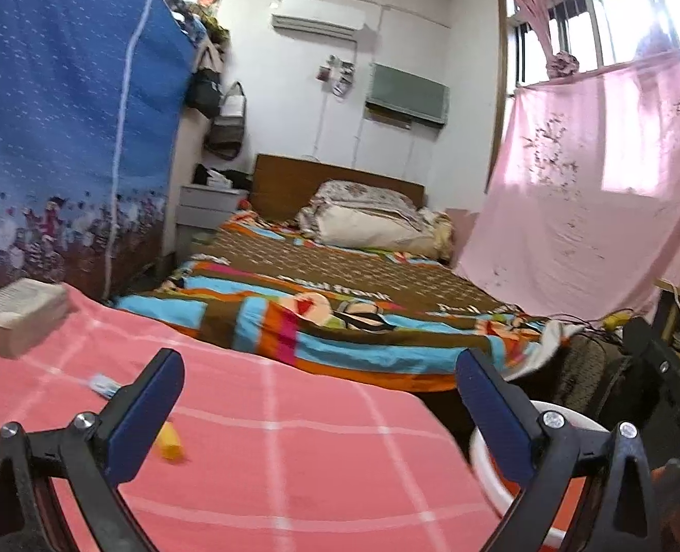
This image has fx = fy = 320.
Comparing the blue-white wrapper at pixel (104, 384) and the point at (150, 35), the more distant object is the point at (150, 35).
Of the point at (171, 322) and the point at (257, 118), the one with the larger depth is the point at (257, 118).
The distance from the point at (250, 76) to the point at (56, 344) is 2.646m.
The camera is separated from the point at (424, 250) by 2.112m.
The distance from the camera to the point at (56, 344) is 0.221m.
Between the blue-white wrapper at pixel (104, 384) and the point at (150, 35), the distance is 1.388m.
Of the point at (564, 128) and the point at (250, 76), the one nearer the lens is the point at (564, 128).
